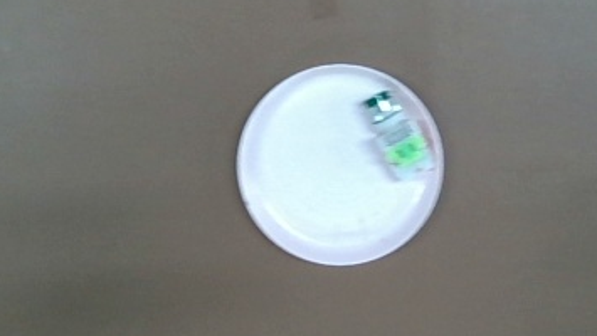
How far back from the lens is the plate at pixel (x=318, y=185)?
60.3 centimeters
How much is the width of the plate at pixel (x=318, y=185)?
18.6 centimeters
